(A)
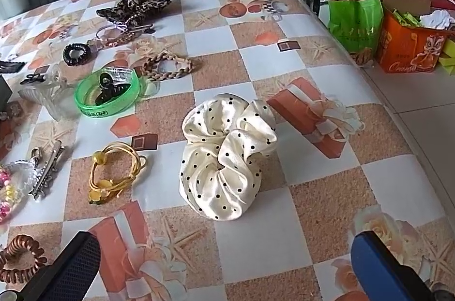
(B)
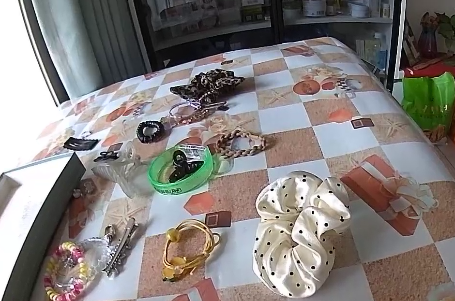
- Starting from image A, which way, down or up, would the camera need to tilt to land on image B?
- up
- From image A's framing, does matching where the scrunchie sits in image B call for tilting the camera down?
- no
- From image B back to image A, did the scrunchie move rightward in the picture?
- no
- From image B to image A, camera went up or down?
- down
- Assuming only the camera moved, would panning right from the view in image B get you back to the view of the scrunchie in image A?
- yes
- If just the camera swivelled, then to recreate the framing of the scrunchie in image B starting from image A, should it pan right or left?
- left
